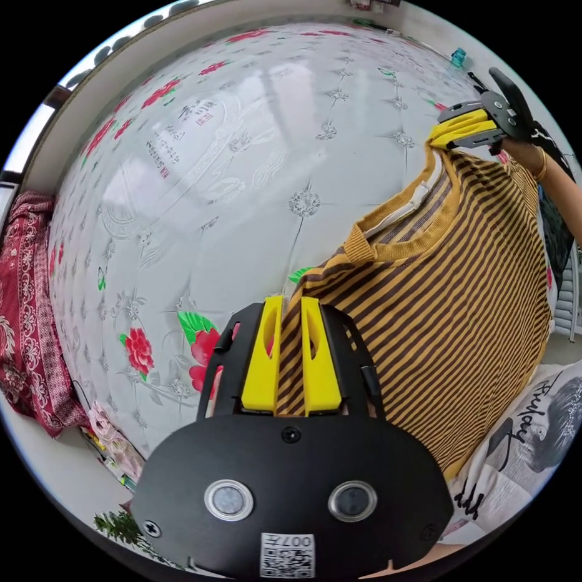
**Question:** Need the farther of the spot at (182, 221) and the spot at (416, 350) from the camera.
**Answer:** the spot at (182, 221)

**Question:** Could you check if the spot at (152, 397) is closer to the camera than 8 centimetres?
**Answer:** no

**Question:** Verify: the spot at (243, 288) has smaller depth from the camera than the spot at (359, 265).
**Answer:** no

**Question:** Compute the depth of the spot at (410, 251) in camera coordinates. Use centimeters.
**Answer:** 14.9 centimetres

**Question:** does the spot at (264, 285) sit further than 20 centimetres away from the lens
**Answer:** no

